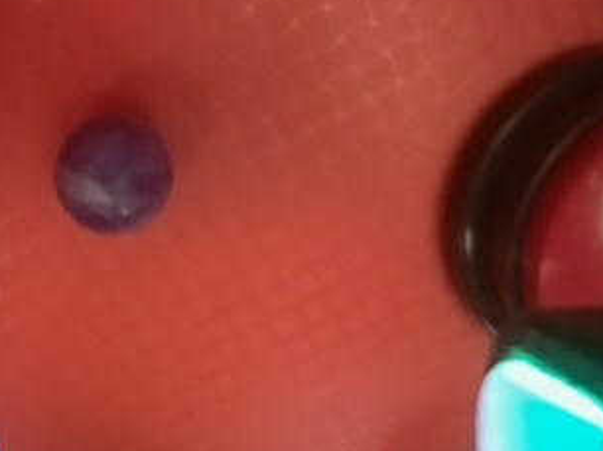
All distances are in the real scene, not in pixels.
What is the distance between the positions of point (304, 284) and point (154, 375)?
47mm

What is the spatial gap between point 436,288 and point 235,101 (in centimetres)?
7.4

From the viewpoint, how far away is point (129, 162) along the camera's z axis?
129 millimetres

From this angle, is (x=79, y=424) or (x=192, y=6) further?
(x=79, y=424)

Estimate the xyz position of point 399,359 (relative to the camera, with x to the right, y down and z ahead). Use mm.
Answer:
(27, 37, 185)

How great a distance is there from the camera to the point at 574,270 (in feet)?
0.468

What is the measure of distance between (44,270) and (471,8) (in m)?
0.121

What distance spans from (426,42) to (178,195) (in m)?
0.069

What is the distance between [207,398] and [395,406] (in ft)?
0.176

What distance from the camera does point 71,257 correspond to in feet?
0.514

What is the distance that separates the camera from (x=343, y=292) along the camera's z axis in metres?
0.174

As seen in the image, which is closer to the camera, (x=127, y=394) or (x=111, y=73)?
(x=111, y=73)

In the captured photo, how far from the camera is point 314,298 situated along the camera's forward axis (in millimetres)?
173

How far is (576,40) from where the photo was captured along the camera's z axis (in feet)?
0.522

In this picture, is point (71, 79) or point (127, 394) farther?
point (127, 394)

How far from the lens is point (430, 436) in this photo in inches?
7.77

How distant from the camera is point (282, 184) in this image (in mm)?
159

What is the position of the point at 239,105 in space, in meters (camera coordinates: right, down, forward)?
(-0.014, -0.028, 0.150)

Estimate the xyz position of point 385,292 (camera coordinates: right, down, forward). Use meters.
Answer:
(0.022, 0.018, 0.176)

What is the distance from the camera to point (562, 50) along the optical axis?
15.9cm

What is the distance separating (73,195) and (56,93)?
0.028m
